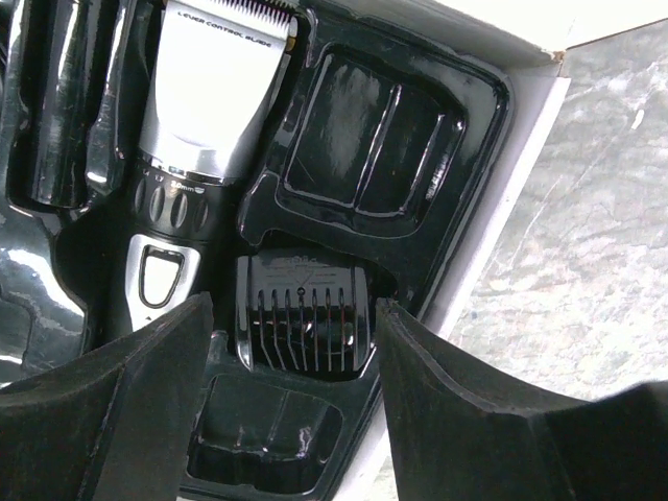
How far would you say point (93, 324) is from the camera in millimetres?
157

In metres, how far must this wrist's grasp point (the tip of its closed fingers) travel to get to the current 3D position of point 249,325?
0.021

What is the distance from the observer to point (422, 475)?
0.284 feet

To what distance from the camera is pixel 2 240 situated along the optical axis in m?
0.140

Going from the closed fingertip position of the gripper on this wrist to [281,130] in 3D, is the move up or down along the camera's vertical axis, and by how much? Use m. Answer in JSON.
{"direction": "up", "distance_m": 0.057}

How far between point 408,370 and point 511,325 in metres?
0.164

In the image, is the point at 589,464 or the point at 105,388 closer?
the point at 589,464

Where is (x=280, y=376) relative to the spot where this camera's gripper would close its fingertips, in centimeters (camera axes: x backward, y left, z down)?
(-2.2, 0.6, 3.0)

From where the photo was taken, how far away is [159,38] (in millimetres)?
136

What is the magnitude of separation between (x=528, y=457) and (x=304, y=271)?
115 millimetres

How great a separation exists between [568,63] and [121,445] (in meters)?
0.212

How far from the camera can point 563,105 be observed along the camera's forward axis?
202 millimetres

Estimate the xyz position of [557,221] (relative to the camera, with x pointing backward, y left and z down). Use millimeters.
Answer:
(-222, -107, -14)

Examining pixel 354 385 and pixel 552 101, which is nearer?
pixel 552 101

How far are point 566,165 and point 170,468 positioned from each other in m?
0.201

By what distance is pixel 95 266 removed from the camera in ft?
0.506

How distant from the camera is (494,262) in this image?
0.225 meters

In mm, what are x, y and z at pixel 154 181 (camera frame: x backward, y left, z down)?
(-142, 58, -22)

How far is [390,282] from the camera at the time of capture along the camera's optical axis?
0.164m

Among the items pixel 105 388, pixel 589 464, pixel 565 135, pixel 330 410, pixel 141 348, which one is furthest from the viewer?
pixel 565 135

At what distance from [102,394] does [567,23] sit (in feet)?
0.488

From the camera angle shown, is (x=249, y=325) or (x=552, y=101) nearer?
(x=552, y=101)

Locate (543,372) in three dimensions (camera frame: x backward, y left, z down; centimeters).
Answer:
(-25.4, -11.4, 6.7)

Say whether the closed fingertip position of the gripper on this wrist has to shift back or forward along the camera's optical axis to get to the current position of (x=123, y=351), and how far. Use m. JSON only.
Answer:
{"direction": "back", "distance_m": 0.056}

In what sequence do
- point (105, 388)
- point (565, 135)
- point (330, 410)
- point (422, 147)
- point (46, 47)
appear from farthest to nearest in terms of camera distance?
point (565, 135)
point (330, 410)
point (422, 147)
point (46, 47)
point (105, 388)

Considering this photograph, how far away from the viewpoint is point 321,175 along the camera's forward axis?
0.152 meters

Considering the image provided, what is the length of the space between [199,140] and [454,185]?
84mm
